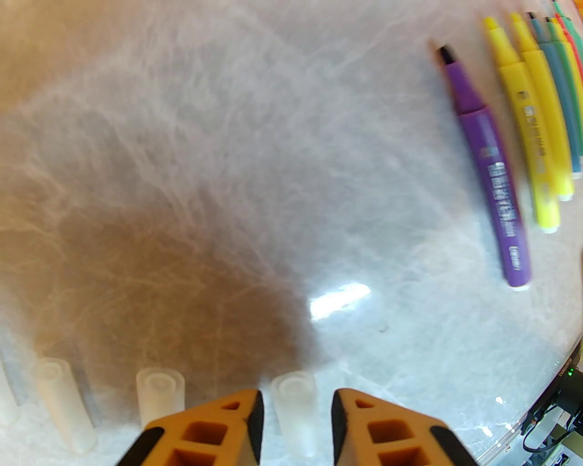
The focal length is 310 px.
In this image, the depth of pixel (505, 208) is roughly 10cm.
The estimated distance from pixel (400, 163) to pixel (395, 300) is 5cm.
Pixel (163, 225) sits 8cm from the camera.
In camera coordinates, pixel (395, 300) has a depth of 11cm.
